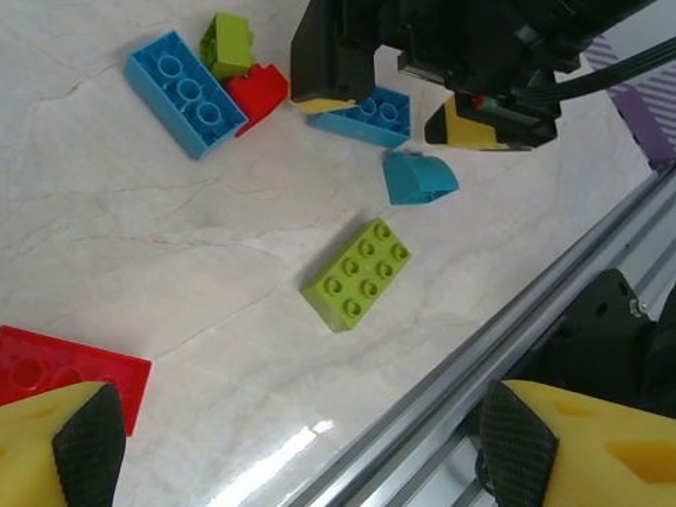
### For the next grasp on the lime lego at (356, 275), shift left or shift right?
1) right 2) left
1)

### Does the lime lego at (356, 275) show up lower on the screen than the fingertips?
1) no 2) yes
1)

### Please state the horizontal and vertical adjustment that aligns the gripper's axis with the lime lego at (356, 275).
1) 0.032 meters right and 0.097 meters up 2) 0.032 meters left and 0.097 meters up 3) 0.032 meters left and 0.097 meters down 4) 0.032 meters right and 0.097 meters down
4)

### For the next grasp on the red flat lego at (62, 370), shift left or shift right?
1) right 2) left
2)

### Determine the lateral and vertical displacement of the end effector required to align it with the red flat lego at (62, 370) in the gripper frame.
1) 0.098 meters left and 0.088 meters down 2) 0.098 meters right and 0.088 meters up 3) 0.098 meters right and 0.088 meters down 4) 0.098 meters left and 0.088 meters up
1)

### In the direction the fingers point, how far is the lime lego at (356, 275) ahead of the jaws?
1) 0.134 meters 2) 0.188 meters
2)

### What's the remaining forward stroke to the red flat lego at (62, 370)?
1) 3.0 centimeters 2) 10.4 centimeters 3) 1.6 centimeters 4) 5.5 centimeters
2)

